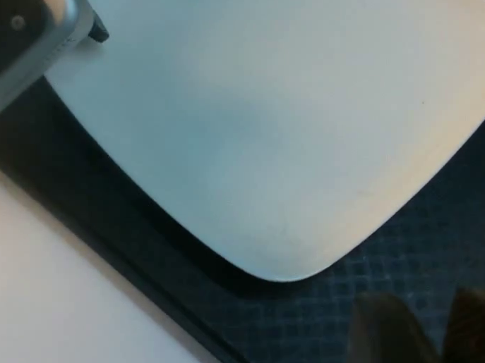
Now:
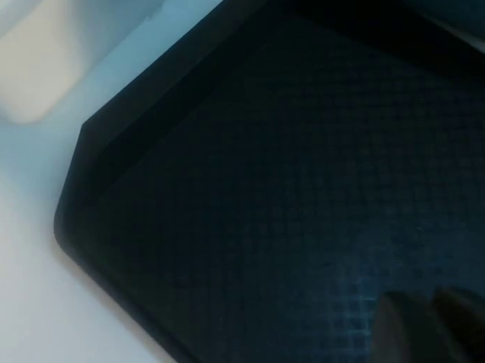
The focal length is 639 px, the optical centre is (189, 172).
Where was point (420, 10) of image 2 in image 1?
out of view
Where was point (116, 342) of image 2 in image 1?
[10, 234]
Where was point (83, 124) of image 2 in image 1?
out of view
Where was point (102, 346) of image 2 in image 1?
out of view
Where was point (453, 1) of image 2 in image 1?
out of view
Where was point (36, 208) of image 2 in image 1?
out of view
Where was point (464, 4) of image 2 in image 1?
out of view
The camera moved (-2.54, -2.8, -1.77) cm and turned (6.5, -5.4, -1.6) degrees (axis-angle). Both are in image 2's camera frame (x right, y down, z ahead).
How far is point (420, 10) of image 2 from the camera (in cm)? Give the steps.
In image 1: out of view, so can't triangulate
Estimated depth ≈ 46.3 cm
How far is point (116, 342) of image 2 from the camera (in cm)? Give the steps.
In image 1: (10, 234)
Lens distortion: small
Corrected for the turn = (10, 234) rotated by (-6.5, 5.4, 1.6) degrees = (68, 302)
Shift in x = 68 − 116 = -48 px
Pixels from centre = 68 − 189 = -121 px
Depth = (focal length × move right − pixels from centre × move ahead) / shift = (639 × (-2.54) − (-121) × (-1.77)) / (-48) = (-1623.06 − 214.17) / (-48) = -1837.23 / (-48) = 38.3 cm
